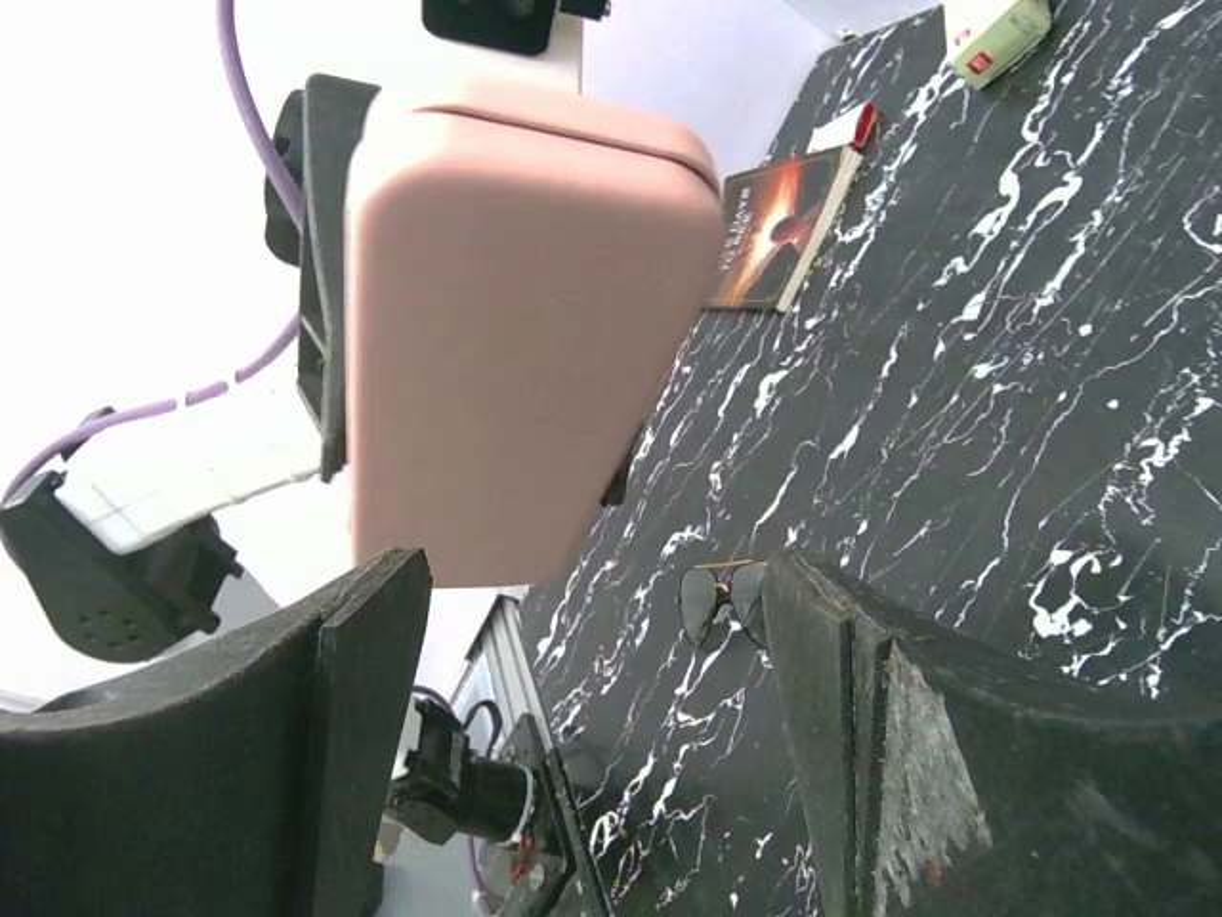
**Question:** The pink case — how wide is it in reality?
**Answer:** about 0.069 m

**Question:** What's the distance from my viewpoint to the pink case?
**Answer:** about 0.135 m

